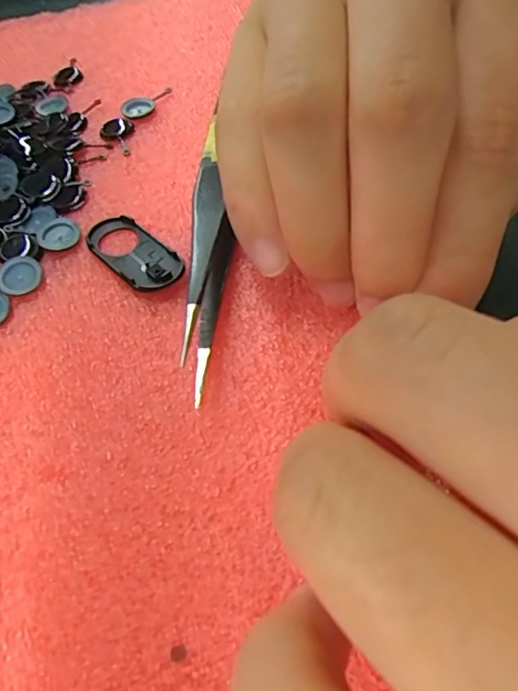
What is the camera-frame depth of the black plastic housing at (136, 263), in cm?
12.9
